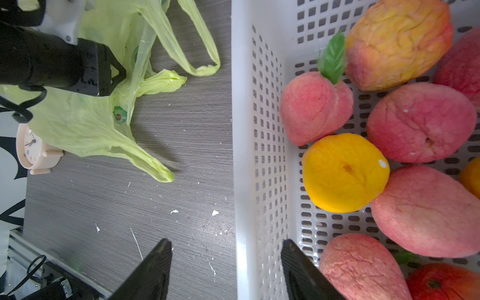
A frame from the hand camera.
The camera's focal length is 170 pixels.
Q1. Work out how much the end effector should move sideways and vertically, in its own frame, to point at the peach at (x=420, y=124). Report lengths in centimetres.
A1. right 14.4 centimetres; up 4.8 centimetres

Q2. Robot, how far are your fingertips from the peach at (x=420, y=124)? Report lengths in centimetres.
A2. roughly 16.4 centimetres

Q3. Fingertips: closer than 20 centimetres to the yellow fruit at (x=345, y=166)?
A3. yes

